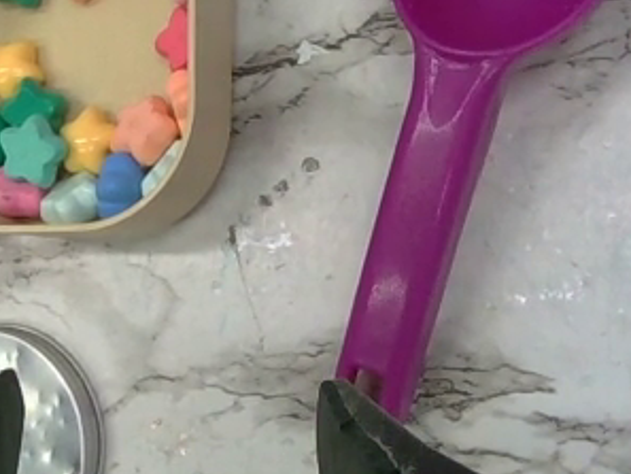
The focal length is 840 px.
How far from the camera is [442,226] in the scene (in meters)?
0.24

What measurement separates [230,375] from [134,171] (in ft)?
0.25

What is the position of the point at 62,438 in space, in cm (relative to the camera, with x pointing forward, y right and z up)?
(27.9, -8.8, -7.0)

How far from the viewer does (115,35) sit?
11.49 inches

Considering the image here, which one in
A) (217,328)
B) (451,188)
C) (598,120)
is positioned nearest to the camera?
(451,188)

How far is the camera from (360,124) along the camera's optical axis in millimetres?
276

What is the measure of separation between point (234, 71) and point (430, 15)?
76 millimetres

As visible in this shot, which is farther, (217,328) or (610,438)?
(217,328)

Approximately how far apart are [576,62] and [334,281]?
0.10 m

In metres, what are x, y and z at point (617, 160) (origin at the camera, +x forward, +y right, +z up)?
(0.259, 0.087, 0.022)

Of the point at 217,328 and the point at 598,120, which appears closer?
the point at 598,120

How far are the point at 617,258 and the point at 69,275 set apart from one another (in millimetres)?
181

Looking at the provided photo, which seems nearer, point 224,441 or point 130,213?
point 130,213

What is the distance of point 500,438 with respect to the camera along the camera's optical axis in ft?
0.85

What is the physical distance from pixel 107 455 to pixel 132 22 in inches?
6.04

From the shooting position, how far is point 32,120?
270 millimetres

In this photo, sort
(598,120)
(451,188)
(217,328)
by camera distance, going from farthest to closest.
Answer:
(217,328)
(598,120)
(451,188)

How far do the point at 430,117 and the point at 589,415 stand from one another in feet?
0.33

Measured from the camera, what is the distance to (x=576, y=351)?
0.26 m

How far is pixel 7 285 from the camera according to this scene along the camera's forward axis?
0.988 feet

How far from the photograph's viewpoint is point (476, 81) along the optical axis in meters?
0.23

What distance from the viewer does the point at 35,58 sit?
295mm

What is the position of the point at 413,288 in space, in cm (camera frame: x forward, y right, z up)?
(23.8, 2.7, -1.4)
